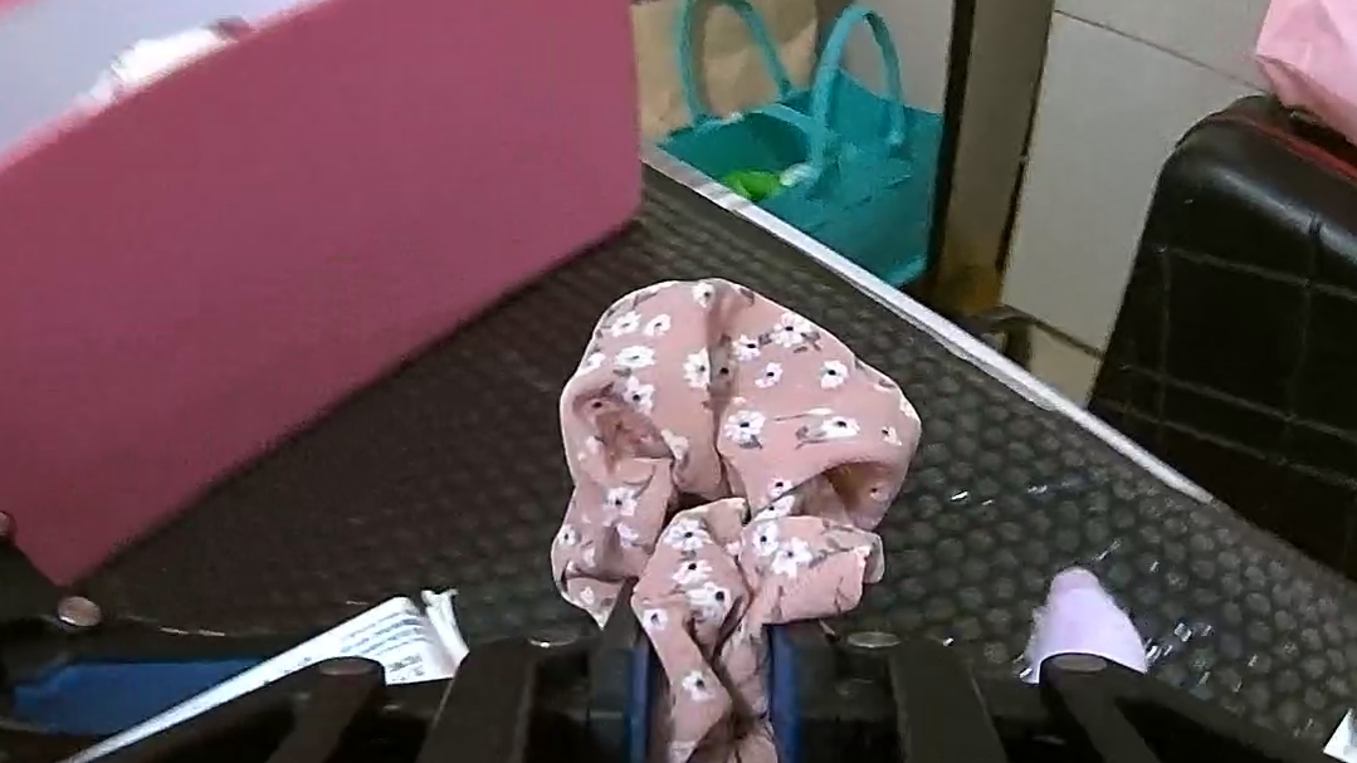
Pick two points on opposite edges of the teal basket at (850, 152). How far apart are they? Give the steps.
True size ≈ 26.5 cm
Edges: (692, 120), (938, 154)
Size in the image = sqrt((938 - 692)^2 + (154 - 120)^2) = 248 px
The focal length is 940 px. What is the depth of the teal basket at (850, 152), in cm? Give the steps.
Distance from the camera = focal length * true size / size in the image = 940 * 26.5 / 248 = 100.4 cm
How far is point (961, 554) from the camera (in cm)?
20.7
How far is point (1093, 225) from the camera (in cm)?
93.0
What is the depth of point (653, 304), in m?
0.154
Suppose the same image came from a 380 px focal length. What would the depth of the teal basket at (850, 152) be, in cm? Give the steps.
Distance from the camera = focal length * true size / size in the image = 380 * 26.5 / 248 = 40.6 cm
